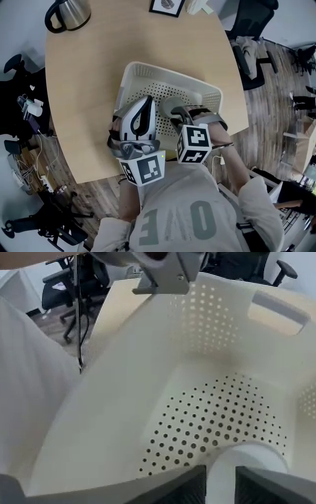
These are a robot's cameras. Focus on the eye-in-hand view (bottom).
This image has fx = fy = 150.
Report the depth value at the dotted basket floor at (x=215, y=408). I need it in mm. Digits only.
220
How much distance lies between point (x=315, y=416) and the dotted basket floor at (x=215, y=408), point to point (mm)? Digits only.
165
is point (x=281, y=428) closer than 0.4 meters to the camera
yes
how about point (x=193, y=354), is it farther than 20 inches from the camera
no
